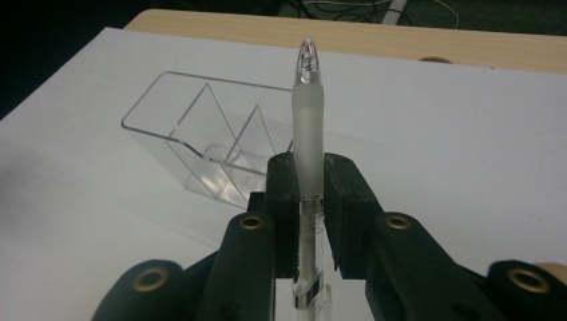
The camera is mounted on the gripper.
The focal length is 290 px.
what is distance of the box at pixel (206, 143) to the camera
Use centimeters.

26.1

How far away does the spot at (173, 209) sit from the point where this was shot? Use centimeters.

28.8

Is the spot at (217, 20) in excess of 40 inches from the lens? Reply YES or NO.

NO.

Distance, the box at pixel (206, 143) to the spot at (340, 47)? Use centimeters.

25.7

